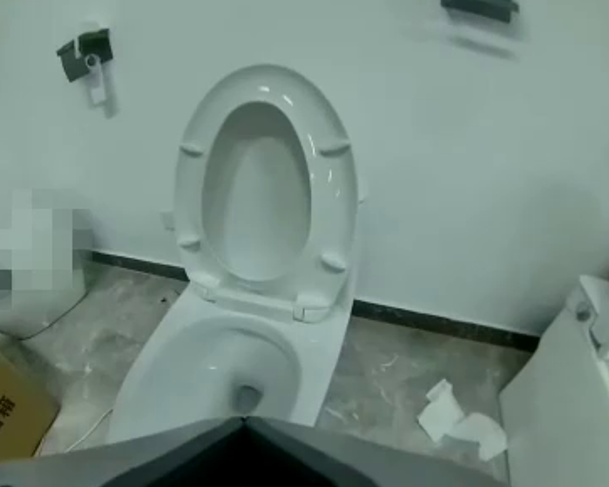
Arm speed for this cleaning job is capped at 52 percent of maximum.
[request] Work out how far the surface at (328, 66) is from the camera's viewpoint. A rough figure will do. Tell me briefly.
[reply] Depth: 598 millimeters.
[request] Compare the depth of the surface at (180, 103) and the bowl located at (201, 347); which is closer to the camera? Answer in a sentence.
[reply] It's the bowl located at (201, 347).
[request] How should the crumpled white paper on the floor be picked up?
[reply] Pinch it gently from above and lift it slowly so it doesn't tear.
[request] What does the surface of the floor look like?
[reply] It is grey with a mottled, marble-like pattern and some lighter streaks.
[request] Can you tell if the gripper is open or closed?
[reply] Not clearly from this view
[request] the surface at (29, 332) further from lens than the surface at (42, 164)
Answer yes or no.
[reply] No.
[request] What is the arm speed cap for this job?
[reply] The arm speed is capped at 52 percent of maximum.
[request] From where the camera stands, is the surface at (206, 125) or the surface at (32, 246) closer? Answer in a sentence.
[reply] The surface at (206, 125) is closer to the camera.
